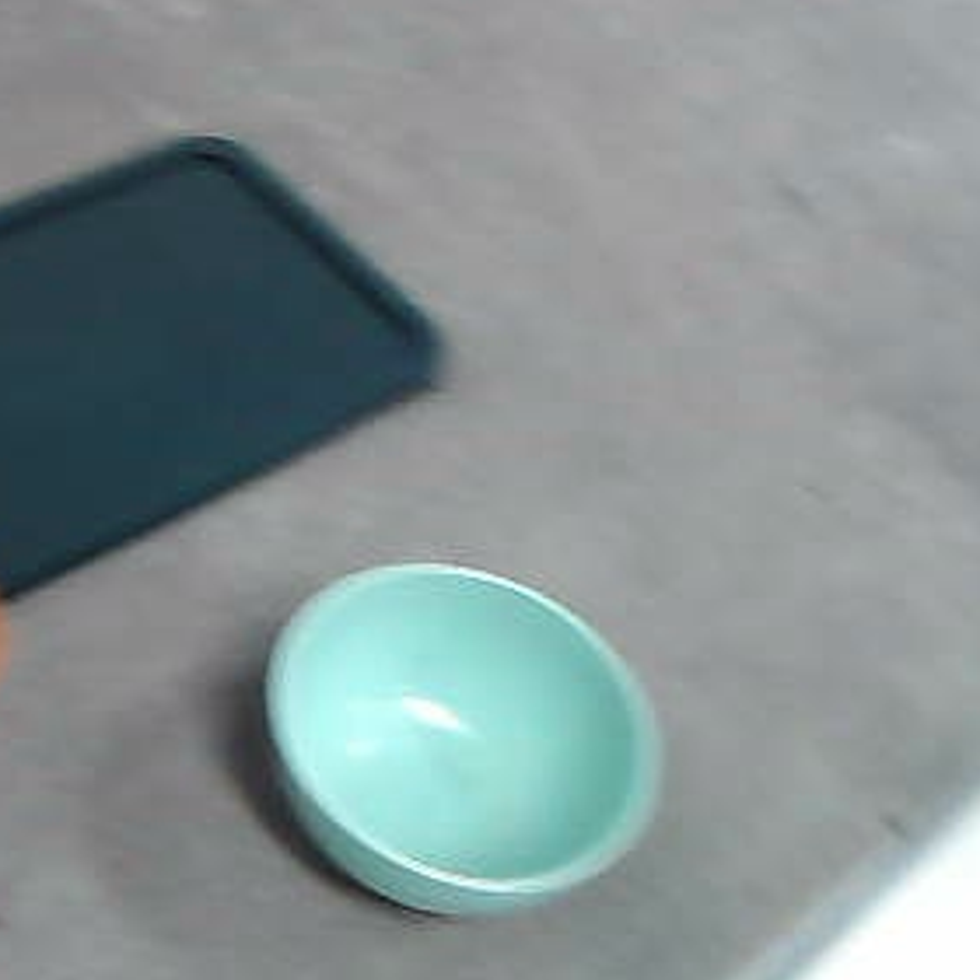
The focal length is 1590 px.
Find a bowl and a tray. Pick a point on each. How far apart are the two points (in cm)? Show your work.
Bowl: at (467, 736), depth: about 54.9 cm
Tray: at (92, 351), depth: about 62.3 cm
Gap across the image: about 20.4 cm
Depth gap = 62.3 - 54.9 = 7.4 cm
Total distance = sqrt(gap across the image^2 + depth gap^2) = sqrt(20.4^2 + 7.4^2) = 21.7 cm
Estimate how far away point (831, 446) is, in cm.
68.9
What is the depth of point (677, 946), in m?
0.527
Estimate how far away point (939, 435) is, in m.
0.710
